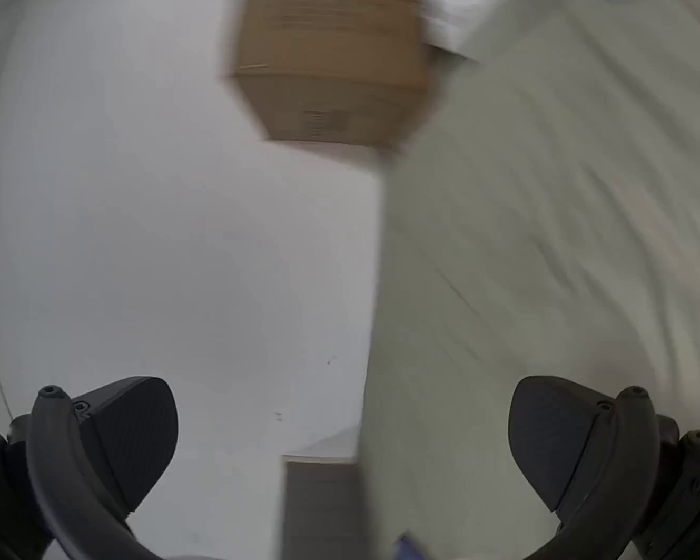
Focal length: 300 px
real distance the surface at (464, 73) to the surface at (316, 304) (centimetres) = 100.8
the surface at (196, 157) distance from lens (centimetres) = 108.7
closer one (the surface at (464, 73), the surface at (495, 448)) = surface at (495, 448)
depth of the surface at (194, 173) (centimetres) = 110.0
farther target (the surface at (316, 304), the surface at (265, 48)) = surface at (316, 304)
